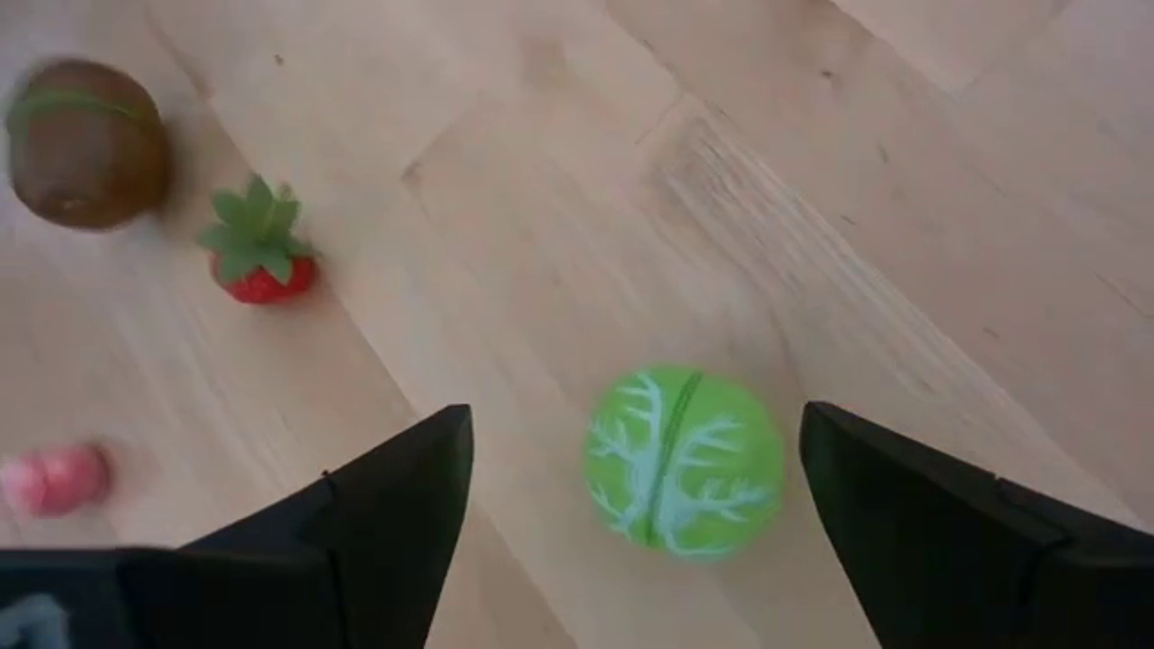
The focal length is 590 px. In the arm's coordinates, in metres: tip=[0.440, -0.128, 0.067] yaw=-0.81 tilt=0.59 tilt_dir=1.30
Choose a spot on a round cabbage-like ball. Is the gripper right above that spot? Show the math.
Round cabbage-like ball: pixel (686, 458)
Spot straight below the gripper: (666, 423)
Gap right in the picture ≈ 0.004 m
Gap up in the picture ≈ -0.008 m
Picture right, in the arm's axes = (cos(yaw), sin(yaw)) = (cos(-0.81), sin(-0.81)) = (0.689, -0.724)
Picture up, in the arm's axes = (-sin(yaw), cos(yaw)) = (0.724, 0.689)
Move = gap right × picture right + gap up × picture up = 0.004 × (0.689, -0.724) + (-0.008) × (0.724, 0.689) = (-0.003, -0.008) m
New position = tip + move = (0.440, -0.128) + (-0.003, -0.008) = (0.437, -0.136) m
Length of the move = √((-0.003)² + (-0.008)²) = 0.009 m
Lined up (within 0.02 m)? 0.009 < 0.02, so yes
